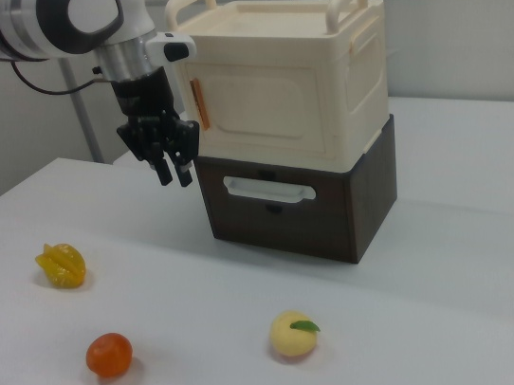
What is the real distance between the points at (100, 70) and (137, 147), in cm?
13.2
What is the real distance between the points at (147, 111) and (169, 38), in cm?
10.2
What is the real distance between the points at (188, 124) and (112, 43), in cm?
14.4
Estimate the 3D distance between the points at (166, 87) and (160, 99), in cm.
2.1
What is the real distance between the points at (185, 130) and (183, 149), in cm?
3.4
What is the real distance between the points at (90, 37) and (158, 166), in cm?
24.7
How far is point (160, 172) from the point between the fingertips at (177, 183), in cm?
3.1
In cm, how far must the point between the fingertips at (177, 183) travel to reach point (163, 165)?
3.5
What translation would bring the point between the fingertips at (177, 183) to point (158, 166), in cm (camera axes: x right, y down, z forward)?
-2.6, -2.5, -1.5
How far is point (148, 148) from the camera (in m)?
0.850
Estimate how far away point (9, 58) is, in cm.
71.4
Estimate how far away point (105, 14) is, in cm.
67.8
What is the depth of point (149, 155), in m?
0.865
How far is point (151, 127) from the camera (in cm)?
83.1
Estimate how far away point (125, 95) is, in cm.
78.1
